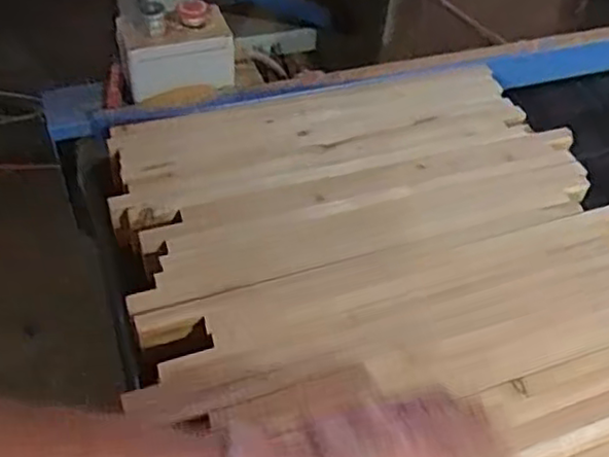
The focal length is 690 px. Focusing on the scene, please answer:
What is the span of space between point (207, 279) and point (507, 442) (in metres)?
0.304

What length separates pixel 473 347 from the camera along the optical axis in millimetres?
633

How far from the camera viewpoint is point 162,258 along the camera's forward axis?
0.682 meters

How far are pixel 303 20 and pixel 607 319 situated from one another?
1.617m

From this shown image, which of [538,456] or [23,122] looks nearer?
[538,456]

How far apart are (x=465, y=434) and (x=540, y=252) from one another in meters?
0.308

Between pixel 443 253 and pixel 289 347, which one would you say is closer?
pixel 289 347

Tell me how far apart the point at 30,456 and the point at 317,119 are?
52.1 centimetres

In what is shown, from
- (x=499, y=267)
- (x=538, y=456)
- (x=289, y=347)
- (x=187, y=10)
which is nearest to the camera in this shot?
(x=538, y=456)

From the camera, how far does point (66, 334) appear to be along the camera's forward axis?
6.327ft

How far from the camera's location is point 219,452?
1.456ft

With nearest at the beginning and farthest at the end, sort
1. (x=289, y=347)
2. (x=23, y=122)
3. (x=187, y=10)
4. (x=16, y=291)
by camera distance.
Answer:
(x=289, y=347) < (x=187, y=10) < (x=16, y=291) < (x=23, y=122)

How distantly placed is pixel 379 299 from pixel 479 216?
160mm

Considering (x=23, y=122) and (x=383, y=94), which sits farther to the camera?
(x=23, y=122)

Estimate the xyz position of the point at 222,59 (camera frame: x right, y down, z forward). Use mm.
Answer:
(-98, -204, 836)

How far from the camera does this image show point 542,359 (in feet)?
2.059

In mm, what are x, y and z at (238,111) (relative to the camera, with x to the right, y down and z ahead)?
(-80, -141, 839)

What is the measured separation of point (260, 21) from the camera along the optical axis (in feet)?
6.774

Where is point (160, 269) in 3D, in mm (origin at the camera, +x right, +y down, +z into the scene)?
(-140, 40, 683)

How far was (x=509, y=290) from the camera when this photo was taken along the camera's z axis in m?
0.681

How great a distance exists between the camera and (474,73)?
3.007 ft

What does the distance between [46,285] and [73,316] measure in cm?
14.7

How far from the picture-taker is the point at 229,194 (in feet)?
2.449
